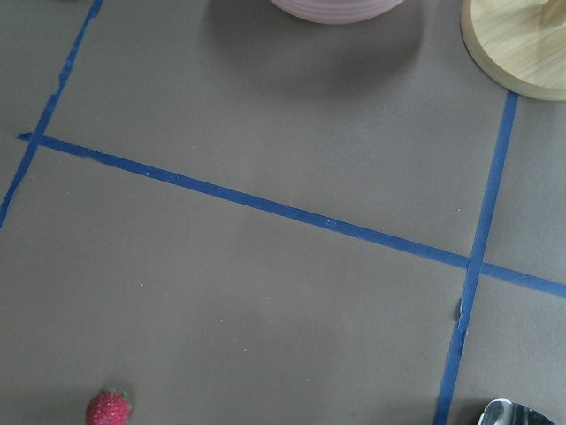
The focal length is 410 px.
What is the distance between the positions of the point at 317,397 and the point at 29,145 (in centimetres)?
33.3

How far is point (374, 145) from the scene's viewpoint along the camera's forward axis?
353mm

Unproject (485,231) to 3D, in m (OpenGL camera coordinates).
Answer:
(0.165, -0.017, -0.334)

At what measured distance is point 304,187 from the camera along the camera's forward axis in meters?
0.350

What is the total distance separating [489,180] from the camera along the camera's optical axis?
342mm

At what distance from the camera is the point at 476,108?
35.5 centimetres

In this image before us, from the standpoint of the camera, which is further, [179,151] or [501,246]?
[179,151]

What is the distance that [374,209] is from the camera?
1.124ft

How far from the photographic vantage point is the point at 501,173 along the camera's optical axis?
34.3 cm

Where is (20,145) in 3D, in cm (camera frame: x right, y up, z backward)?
(-24.0, 6.0, -37.2)

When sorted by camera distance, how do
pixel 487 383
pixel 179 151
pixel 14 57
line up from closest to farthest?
pixel 487 383 < pixel 179 151 < pixel 14 57

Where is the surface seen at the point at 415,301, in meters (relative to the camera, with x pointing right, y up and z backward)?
(0.105, -0.072, -0.326)

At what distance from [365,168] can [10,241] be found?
314mm

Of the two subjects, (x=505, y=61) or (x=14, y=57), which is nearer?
(x=505, y=61)

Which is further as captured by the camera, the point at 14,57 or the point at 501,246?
the point at 14,57

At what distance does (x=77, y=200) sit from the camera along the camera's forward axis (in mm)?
358

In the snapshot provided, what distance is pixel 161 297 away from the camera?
338mm

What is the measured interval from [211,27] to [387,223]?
0.244 meters

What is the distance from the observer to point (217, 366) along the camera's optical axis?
32.5 cm

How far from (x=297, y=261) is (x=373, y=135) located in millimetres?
128

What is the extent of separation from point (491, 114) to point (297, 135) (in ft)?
0.551

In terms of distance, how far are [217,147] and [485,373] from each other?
0.283 m

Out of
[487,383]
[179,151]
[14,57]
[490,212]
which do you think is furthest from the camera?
[14,57]
